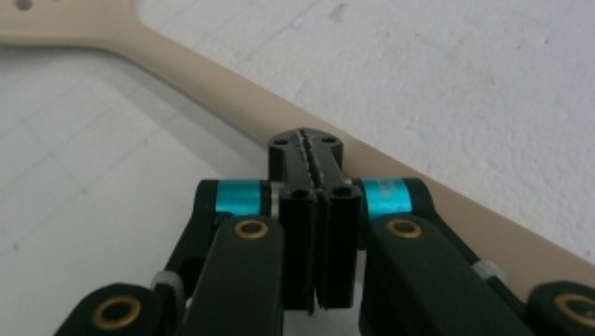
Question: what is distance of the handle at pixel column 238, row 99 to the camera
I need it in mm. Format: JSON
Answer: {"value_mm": 124}

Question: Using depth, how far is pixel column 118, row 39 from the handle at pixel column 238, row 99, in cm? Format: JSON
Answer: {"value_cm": 6}

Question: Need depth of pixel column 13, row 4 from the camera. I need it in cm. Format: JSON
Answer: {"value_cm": 14}

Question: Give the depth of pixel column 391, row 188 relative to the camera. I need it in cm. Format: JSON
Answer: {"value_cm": 8}

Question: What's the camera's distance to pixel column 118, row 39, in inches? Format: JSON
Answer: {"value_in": 6}

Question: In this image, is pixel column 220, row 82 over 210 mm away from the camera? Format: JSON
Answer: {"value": false}

